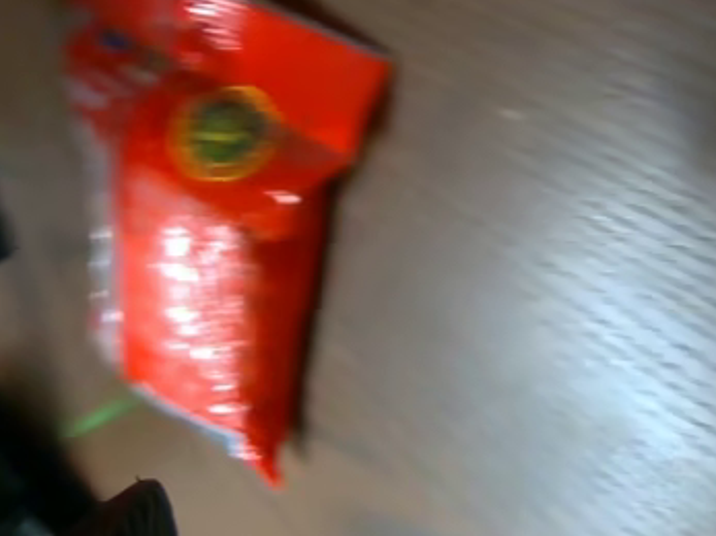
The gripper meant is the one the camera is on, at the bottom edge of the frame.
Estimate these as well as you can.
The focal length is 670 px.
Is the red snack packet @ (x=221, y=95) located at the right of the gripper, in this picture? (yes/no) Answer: no
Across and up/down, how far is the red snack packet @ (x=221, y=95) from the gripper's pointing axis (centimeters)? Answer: left: 6 centimeters, then up: 4 centimeters
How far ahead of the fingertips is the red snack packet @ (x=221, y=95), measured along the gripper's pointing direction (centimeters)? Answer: 12 centimeters
